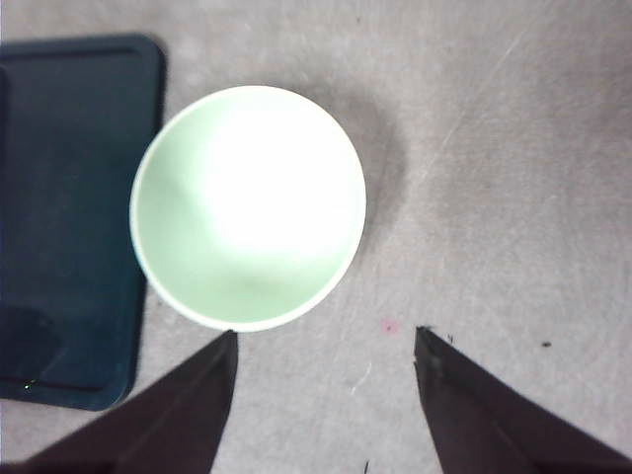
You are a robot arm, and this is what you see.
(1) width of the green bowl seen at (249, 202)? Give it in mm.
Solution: I'd say 137 mm.
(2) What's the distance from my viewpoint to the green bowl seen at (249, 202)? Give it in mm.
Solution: 308 mm.
